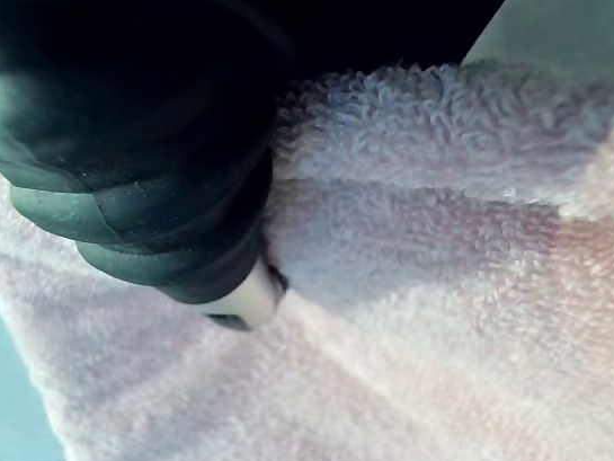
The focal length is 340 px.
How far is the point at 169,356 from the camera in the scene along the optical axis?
0.111 m

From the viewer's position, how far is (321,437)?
120mm

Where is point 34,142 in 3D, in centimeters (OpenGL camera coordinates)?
(-4.4, 1.4, -5.1)

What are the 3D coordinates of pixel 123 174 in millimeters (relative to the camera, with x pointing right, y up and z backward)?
(-34, 10, -60)

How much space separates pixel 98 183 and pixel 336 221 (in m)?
0.050

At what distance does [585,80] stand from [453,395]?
88 millimetres

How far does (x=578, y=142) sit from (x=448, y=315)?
0.152ft

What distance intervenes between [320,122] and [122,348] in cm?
9.7

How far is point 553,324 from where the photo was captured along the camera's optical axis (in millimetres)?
80

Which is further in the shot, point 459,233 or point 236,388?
point 236,388

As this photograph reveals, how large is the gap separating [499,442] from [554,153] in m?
0.089

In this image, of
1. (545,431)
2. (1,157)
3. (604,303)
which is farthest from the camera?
(545,431)

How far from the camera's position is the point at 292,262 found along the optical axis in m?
0.096

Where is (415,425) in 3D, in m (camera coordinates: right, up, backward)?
(0.035, -0.064, -0.115)

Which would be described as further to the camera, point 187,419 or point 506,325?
point 187,419

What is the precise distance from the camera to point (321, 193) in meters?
0.077

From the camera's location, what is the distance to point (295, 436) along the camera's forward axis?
0.390 ft

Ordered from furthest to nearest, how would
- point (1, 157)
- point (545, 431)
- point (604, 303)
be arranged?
point (545, 431) → point (604, 303) → point (1, 157)

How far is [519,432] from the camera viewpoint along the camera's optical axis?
0.107 metres

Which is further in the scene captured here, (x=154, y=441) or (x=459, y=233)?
(x=154, y=441)

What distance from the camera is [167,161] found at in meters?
0.061

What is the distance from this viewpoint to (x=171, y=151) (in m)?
0.060

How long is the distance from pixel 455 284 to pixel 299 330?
0.053m
